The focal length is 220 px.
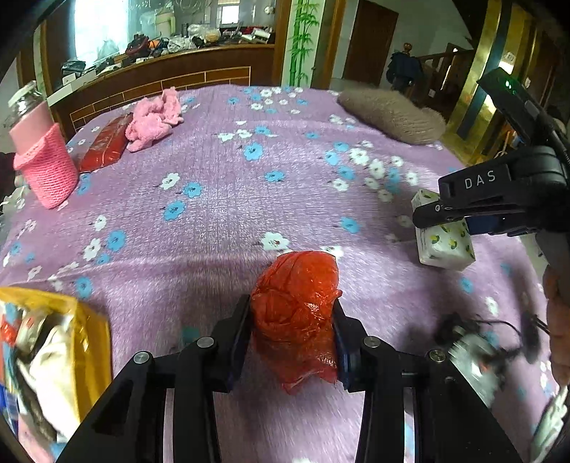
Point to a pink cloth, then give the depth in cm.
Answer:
(154, 119), 26.3 cm

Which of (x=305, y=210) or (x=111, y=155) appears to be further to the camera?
(x=111, y=155)

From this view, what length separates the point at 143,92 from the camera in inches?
26.79

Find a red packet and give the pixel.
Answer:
[104,144]

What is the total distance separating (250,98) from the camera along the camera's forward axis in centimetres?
37.8

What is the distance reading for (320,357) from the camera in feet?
0.279

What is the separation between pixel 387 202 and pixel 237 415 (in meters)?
0.240

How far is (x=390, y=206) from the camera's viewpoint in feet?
0.740

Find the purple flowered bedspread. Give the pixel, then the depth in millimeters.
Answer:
(227, 198), 205 millimeters

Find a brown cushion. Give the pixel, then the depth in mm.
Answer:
[389, 116], 323 mm

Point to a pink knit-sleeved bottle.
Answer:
(43,159)

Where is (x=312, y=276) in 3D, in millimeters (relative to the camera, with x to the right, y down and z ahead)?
(13, 21, 105)

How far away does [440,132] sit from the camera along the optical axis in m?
0.368

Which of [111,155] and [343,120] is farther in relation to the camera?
[343,120]

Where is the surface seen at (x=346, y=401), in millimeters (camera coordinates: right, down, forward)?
(39, 107, 109)

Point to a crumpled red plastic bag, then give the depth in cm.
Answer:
[295,314], 9.5 cm

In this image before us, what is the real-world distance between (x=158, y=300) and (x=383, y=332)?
0.164 m

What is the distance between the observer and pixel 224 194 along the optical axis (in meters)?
0.208

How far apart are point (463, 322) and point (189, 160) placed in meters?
0.322

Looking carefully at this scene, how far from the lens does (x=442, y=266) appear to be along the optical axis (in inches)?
5.92

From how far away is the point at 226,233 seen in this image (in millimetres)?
180

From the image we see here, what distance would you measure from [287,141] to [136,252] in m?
0.219

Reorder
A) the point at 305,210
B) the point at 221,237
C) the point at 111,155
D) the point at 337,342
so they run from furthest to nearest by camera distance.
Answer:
the point at 111,155 > the point at 305,210 > the point at 221,237 > the point at 337,342
